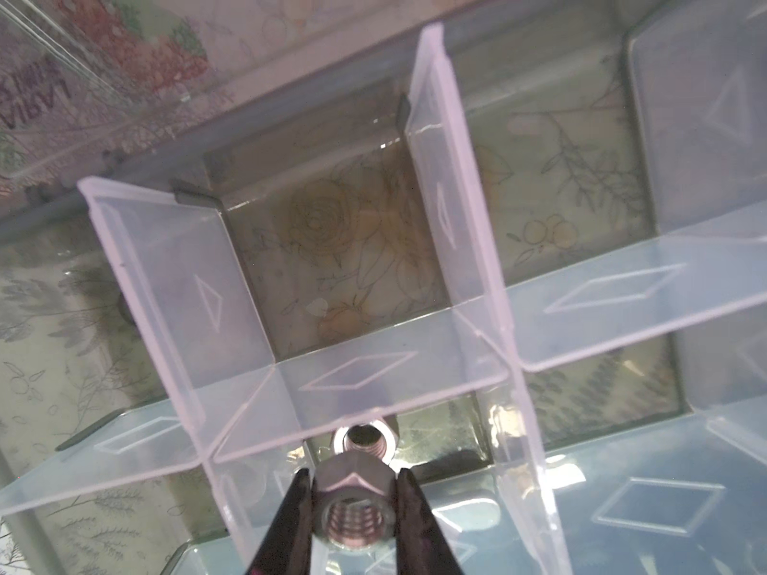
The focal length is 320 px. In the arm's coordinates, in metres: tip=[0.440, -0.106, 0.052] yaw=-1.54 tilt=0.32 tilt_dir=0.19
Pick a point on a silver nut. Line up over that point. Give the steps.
Silver nut: pixel (351, 518)
Spot straight below the gripper: (359, 479)
Offset right in the picture ≈ -0.001 m
Offset up in the picture ≈ -0.004 m
Picture right, in the arm's axes = (cos(yaw), sin(yaw)) = (cos(-1.54), sin(-1.54)) = (0.031, -1.000)
Picture up, in the arm's axes = (-sin(yaw), cos(yaw)) = (1.000, 0.031)
Move = offset right * picture right + offset up * picture up = -0.001 * (0.031, -1.000) + (-0.004) * (1.000, 0.031) = (-0.004, 0.001) m
New position = tip + move = (0.440, -0.106) + (-0.004, 0.001) = (0.436, -0.105) m
Length of the move = sqrt((-0.004)^2 + 0.001^2) = 0.004 m
Lined up already (within 0.02 m)? 0.004 < 0.02, so yes
